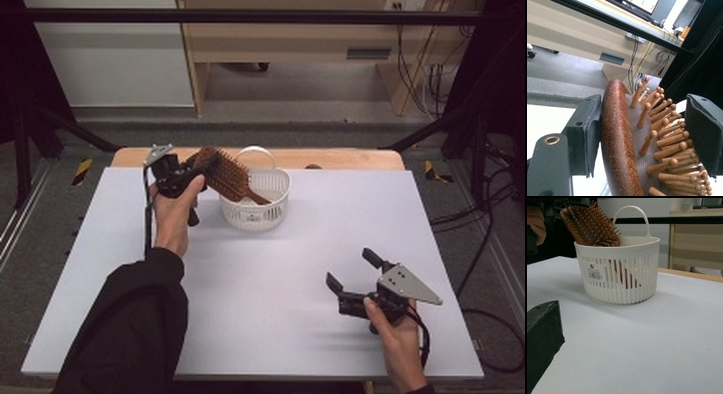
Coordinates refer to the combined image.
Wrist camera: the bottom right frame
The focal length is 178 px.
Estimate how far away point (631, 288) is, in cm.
29.8
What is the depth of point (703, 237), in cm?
130.0
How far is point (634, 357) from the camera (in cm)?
20.1
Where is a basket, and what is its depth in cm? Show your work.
Position in the image: (618, 280)
Endpoints: (580, 265), (658, 248)
Apparent size = √((658 - 580)² + (265 - 248)²) = 80 px
Real size ≈ 14.1 cm
Depth = focal length × real size / apparent size = 178 × 14.1 / 80 = 31.4 cm
